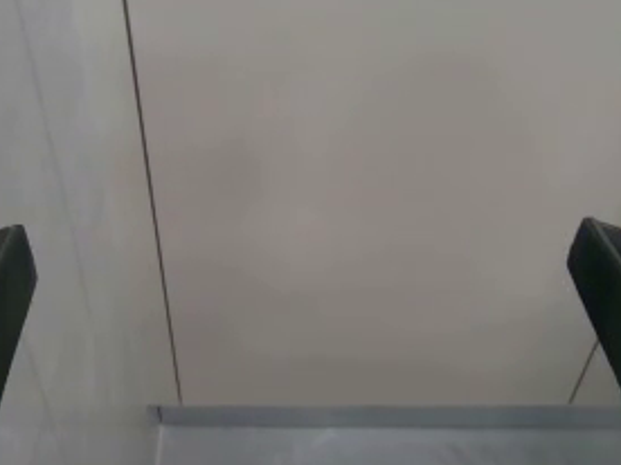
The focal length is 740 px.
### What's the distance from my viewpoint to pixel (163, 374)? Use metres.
0.718 metres.

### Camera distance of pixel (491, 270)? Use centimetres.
64.5 centimetres.

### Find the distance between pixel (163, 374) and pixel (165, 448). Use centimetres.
14.8 centimetres.

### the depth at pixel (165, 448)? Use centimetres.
81.9 centimetres.

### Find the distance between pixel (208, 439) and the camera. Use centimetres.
83.5 centimetres.

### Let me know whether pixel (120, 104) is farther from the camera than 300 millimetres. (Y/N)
Y.

